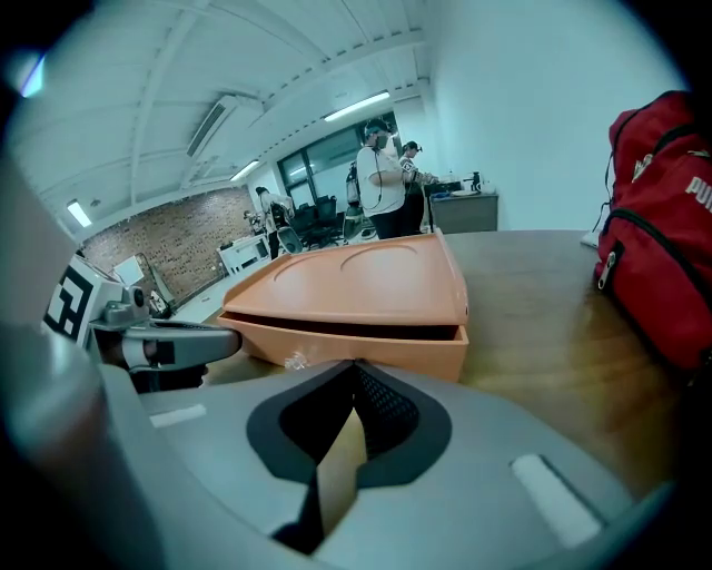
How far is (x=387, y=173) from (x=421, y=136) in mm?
2471

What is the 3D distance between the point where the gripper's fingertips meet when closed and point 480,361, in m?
0.126

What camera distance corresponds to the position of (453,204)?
40.98 inches

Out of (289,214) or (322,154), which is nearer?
(289,214)

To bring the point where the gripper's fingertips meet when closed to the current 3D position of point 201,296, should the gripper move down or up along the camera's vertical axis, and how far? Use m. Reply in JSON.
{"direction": "down", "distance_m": 0.319}

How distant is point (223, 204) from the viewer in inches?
156.34

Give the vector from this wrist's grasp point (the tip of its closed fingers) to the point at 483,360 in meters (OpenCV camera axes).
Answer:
(0.126, 0.021, 0.021)

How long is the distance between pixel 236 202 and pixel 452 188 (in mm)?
5709

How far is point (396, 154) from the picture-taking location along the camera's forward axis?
3.021 m

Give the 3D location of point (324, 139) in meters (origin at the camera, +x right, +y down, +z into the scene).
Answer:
(-0.801, -3.508, 3.402)

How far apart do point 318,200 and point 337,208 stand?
88.2 centimetres

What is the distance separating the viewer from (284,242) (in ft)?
7.320

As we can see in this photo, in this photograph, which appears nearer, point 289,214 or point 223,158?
point 289,214

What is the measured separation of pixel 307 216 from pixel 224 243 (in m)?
2.763

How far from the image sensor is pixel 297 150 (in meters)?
3.719

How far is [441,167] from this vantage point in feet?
8.233

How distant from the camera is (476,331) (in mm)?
157

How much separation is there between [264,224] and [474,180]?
8.229ft

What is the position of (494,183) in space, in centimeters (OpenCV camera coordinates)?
(98.5, -70.5, 90.2)

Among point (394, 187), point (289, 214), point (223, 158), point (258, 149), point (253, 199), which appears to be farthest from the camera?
point (253, 199)

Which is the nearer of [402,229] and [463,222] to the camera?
[463,222]

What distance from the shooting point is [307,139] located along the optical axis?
11.104 ft

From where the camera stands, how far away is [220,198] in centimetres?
387.6

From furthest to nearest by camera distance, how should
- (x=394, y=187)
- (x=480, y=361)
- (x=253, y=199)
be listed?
1. (x=253, y=199)
2. (x=394, y=187)
3. (x=480, y=361)

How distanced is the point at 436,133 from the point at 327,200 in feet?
8.178

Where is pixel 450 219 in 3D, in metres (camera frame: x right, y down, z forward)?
(0.688, -0.456, 1.110)

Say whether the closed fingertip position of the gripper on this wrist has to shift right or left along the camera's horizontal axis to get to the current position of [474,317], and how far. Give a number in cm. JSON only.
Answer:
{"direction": "right", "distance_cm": 14.5}
